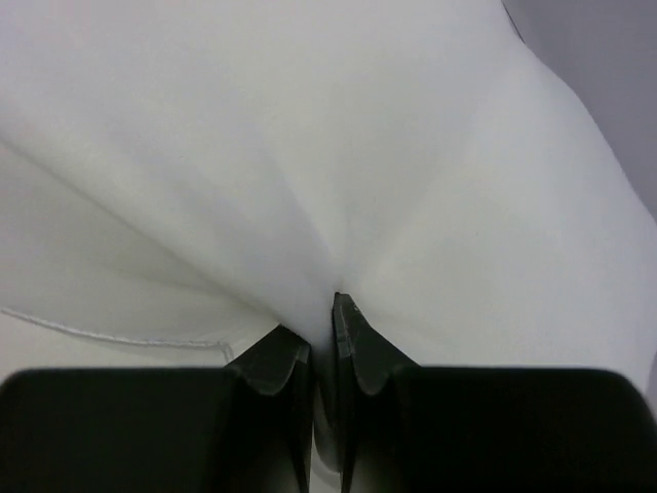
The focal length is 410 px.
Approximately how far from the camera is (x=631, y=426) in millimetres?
30

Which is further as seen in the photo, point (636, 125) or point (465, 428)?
point (636, 125)

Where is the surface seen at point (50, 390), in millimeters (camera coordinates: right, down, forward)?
(-22, 12, 33)

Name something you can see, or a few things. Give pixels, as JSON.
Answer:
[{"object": "pillow", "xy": [339, 154]}]

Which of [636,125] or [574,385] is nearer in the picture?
[574,385]

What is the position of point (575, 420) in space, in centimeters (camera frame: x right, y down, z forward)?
(1.9, 1.3, 3.0)

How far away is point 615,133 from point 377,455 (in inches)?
16.12

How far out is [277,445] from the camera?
0.066 metres

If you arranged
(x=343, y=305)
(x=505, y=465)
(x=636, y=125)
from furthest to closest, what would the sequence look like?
(x=636, y=125)
(x=343, y=305)
(x=505, y=465)

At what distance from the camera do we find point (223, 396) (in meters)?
0.041

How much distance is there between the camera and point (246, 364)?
8.4 cm

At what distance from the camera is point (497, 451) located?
0.029 meters

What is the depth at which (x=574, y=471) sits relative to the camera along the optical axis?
0.028 metres

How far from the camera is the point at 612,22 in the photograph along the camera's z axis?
308mm

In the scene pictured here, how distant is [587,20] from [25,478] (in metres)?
0.423

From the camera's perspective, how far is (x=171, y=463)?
0.109 ft
